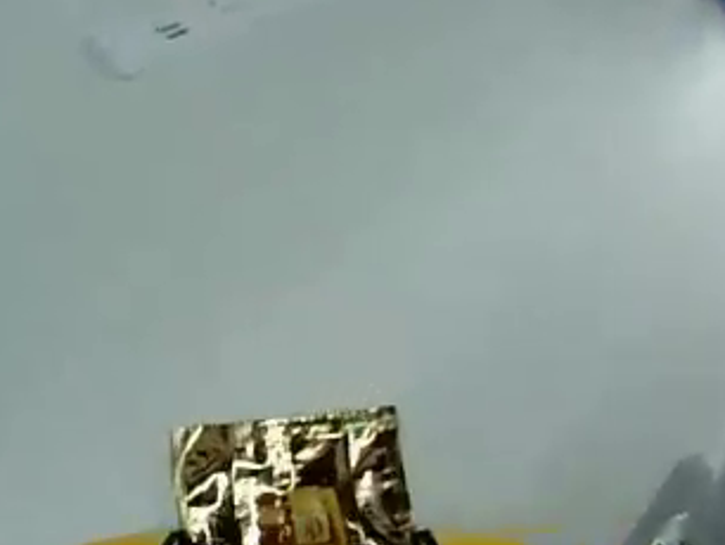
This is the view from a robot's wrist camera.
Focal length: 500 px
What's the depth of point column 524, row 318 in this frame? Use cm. 16.2 cm.
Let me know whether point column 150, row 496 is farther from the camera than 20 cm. No.
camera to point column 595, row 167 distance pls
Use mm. 214 mm.
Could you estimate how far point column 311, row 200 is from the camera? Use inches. 7.0 in.
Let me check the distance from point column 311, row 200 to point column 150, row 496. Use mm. 112 mm.
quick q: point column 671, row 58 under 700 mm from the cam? Yes.
